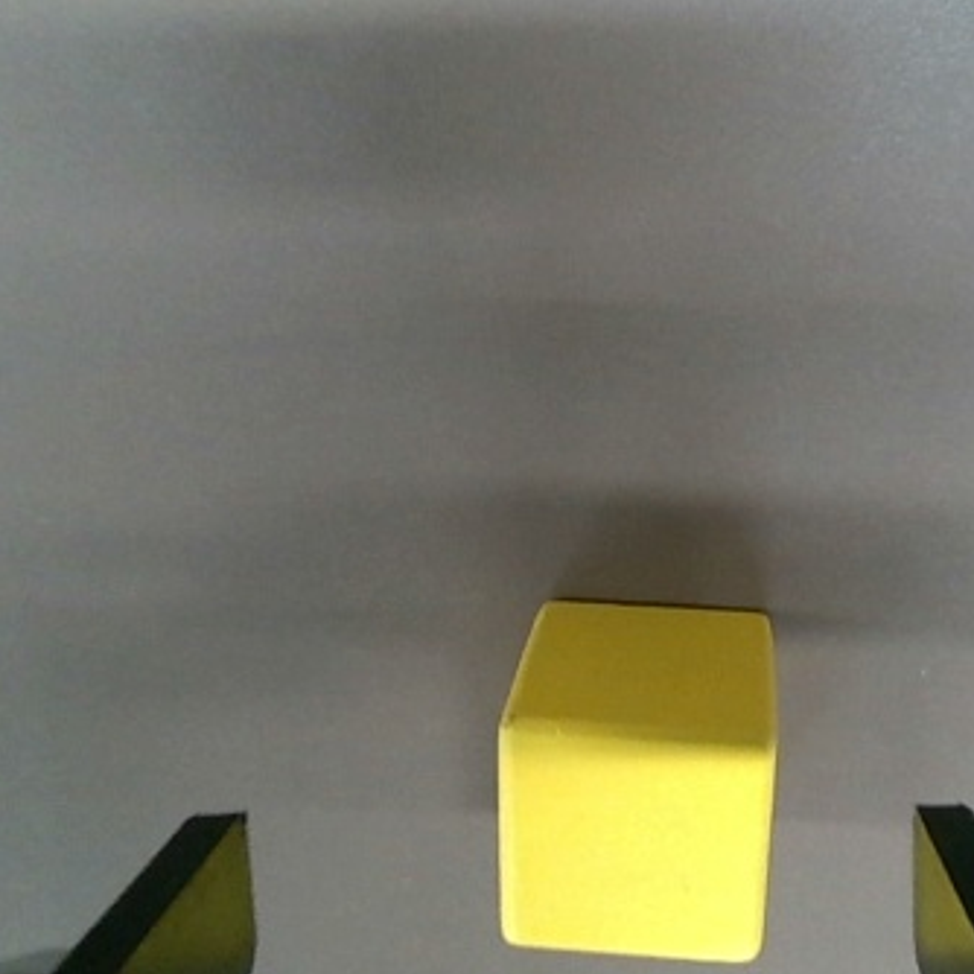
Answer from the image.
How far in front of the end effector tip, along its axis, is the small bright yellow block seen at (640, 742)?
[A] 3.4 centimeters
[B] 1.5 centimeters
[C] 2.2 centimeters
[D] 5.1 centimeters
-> [A]
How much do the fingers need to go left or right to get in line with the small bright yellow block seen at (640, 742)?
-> right: 0.8 centimeters
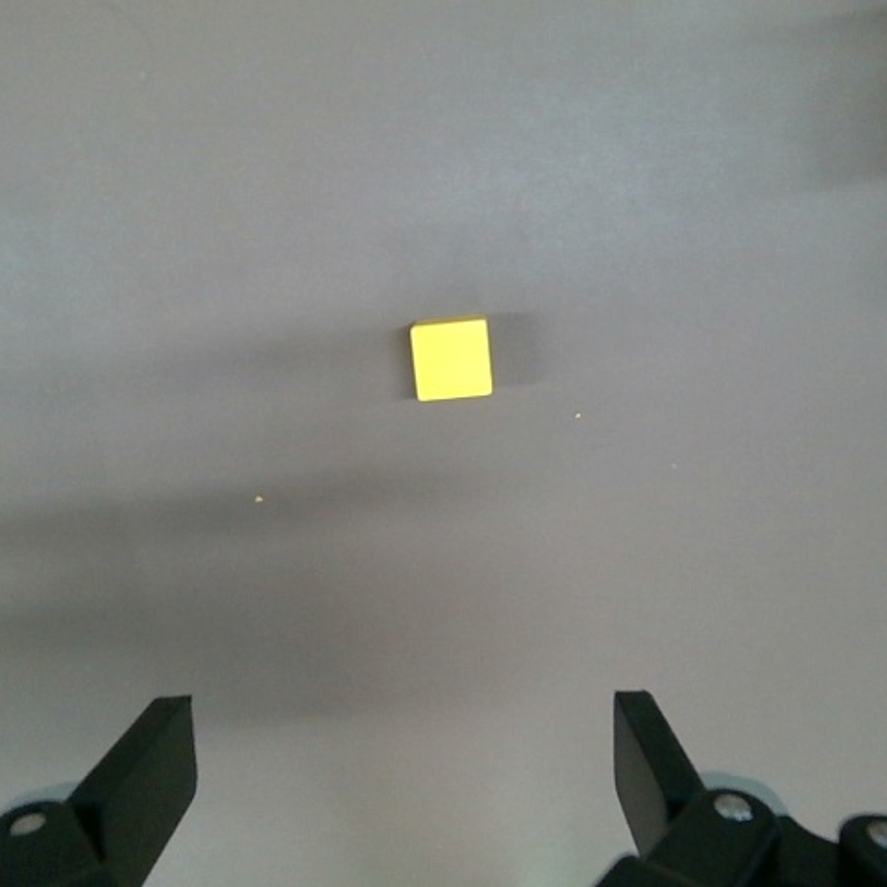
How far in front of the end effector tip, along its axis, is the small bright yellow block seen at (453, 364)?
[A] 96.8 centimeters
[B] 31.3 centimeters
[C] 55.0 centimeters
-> [B]
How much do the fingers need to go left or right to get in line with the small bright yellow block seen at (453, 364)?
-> right: 1.5 centimeters
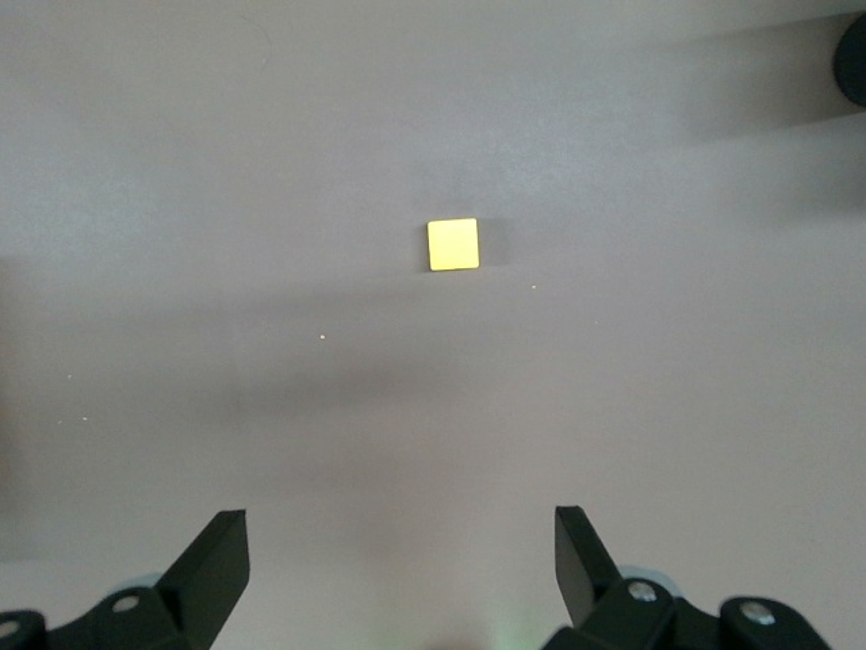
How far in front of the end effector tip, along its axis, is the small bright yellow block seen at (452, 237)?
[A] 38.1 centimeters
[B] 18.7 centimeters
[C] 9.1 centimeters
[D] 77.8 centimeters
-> [A]
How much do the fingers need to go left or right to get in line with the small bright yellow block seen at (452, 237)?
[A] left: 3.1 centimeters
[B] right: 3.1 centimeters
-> [B]
